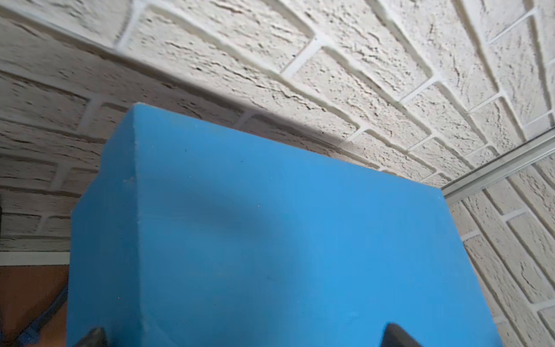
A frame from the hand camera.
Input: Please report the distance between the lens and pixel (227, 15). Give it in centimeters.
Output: 20.6
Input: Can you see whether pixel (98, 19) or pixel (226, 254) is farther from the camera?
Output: pixel (98, 19)
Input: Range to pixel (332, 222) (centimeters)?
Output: 16.9
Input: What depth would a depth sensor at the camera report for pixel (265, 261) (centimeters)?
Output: 12.3
